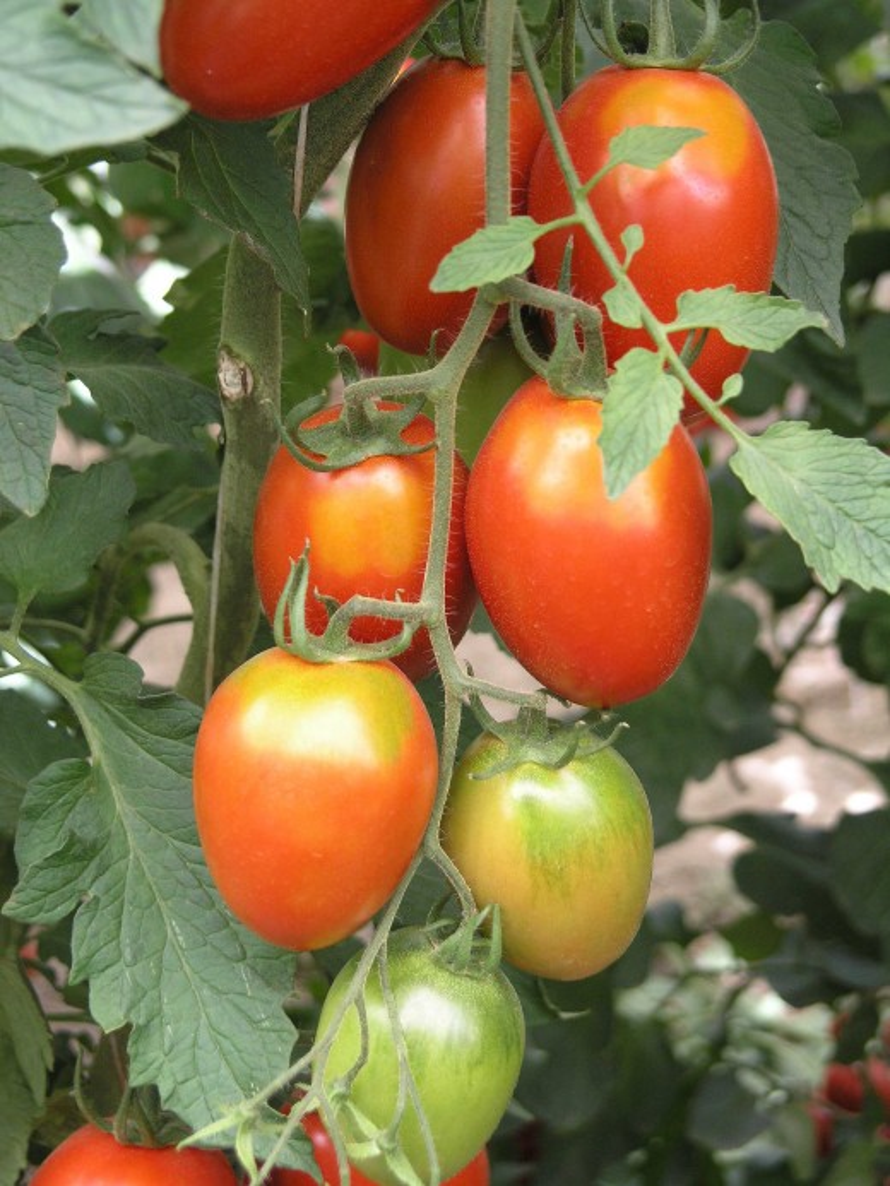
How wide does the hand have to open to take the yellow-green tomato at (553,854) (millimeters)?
41 mm
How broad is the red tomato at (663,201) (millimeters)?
52 mm
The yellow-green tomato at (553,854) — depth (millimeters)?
527 mm
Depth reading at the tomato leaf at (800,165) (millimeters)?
609 mm
